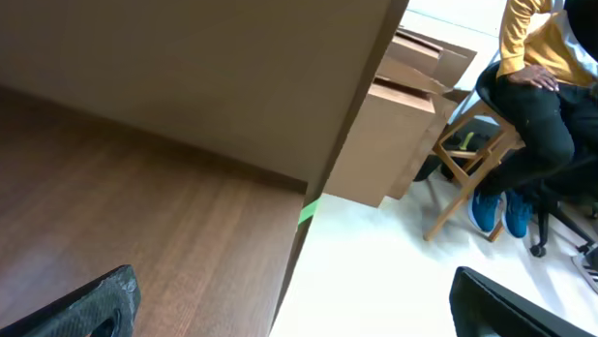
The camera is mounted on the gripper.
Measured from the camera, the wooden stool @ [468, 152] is 186.4 cm away.
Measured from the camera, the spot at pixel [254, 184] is 55.3 cm away.
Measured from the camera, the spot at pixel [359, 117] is 150.2 cm away.
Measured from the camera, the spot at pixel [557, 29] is 125.7 cm away.
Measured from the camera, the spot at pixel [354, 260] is 148.6 cm away.
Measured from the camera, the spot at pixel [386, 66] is 154.6 cm away.
